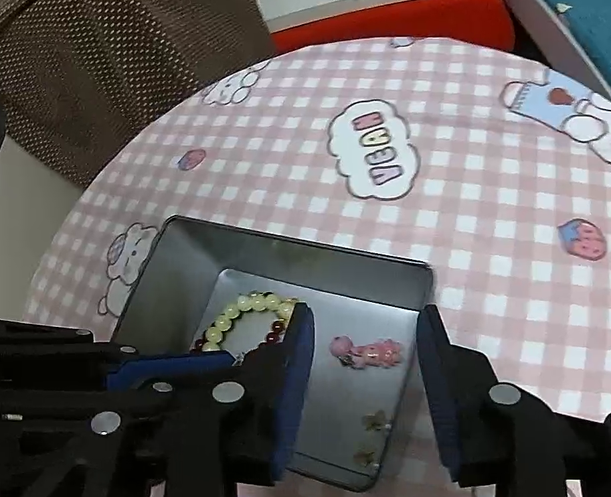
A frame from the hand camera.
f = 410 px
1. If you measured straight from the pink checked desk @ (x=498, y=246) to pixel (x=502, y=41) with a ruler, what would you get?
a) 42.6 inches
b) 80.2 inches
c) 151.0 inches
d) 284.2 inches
a
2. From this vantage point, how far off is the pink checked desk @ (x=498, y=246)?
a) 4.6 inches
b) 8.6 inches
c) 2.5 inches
b
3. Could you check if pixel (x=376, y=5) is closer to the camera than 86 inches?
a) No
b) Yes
b
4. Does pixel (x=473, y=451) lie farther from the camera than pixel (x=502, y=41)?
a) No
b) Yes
a
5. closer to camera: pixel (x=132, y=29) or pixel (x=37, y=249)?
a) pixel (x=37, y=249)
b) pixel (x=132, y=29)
b
